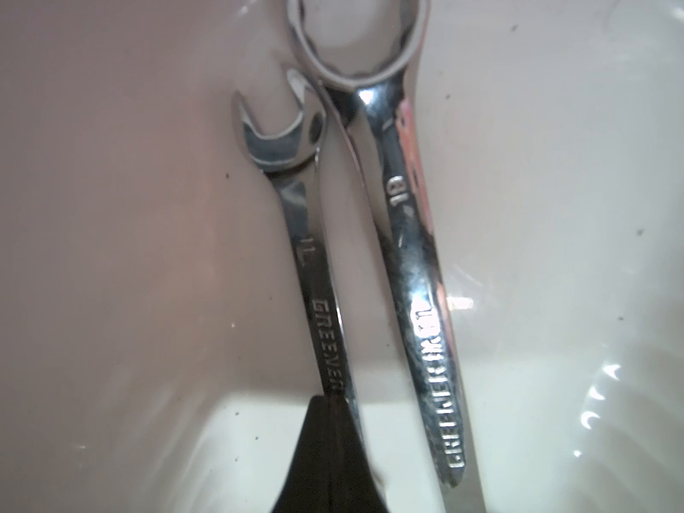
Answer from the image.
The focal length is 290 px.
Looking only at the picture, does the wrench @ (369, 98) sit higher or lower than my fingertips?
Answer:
higher
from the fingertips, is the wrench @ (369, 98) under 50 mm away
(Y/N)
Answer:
N
